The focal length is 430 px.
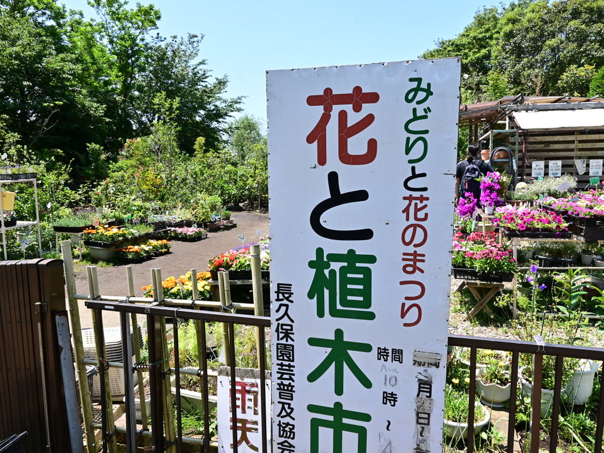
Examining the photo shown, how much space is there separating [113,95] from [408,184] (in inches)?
1117

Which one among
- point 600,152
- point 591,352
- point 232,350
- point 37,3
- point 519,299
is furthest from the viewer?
point 37,3

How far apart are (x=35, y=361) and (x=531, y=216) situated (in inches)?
195

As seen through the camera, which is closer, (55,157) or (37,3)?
(55,157)

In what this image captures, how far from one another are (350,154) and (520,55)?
97.3 ft

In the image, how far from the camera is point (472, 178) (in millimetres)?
6970

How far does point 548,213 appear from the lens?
204 inches

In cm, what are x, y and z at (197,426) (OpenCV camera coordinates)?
(-73, 141, 303)

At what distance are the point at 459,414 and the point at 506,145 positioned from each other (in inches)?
459

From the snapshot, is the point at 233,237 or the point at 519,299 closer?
the point at 519,299

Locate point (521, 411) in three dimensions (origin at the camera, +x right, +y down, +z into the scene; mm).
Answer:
(1537, 1302, 3037)

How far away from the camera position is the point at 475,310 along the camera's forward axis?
16.0ft

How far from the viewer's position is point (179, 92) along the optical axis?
2727cm

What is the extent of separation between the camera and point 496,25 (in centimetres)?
3164

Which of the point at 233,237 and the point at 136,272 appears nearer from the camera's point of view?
the point at 136,272

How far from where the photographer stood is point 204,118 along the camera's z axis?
2861 centimetres

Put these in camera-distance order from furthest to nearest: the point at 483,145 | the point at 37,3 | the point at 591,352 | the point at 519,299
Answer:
1. the point at 37,3
2. the point at 483,145
3. the point at 519,299
4. the point at 591,352

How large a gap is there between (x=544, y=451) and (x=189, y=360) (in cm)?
277

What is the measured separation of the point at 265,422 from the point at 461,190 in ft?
20.6

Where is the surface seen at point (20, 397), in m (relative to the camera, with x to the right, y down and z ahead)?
(-1.57, 0.96, 2.39)

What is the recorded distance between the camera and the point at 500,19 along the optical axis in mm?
31359

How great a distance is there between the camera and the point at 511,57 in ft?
86.8

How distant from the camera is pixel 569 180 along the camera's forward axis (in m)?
11.1
